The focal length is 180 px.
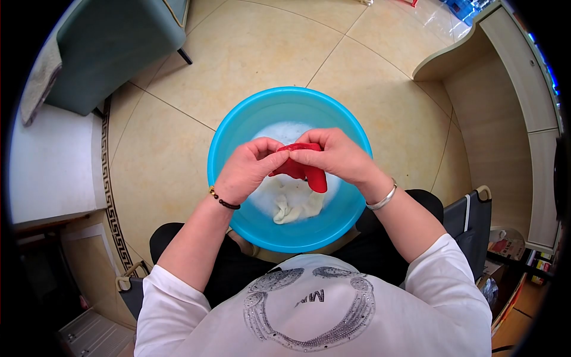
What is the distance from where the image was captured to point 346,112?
14.89 inches

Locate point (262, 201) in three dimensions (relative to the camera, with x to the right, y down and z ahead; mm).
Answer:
(-74, 59, 493)

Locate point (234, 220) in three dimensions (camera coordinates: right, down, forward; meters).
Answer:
(-0.119, 0.088, 0.380)

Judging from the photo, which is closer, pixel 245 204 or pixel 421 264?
pixel 421 264

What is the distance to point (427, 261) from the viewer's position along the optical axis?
0.667 ft

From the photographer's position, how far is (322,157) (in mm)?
243

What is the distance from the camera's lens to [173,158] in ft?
2.320

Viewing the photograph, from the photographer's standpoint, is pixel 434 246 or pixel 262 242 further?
pixel 262 242

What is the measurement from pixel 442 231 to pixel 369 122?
624 millimetres

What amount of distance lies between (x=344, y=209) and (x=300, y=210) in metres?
0.121

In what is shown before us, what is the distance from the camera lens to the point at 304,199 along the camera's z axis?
1.617 ft

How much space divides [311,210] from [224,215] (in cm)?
28.2

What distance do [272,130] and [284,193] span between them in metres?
0.175

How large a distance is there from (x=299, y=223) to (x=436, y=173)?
0.827m

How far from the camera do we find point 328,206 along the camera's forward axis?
479 millimetres

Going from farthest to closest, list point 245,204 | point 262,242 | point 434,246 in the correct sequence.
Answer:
point 245,204, point 262,242, point 434,246

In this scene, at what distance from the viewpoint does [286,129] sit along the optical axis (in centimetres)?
49.3

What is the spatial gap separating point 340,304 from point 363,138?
1.099ft

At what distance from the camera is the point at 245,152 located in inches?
9.99

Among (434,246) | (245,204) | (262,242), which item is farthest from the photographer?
(245,204)

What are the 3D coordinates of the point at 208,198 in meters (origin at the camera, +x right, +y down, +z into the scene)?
(-0.110, 0.025, 0.234)

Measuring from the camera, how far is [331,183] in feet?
1.631

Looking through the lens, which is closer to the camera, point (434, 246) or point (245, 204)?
point (434, 246)
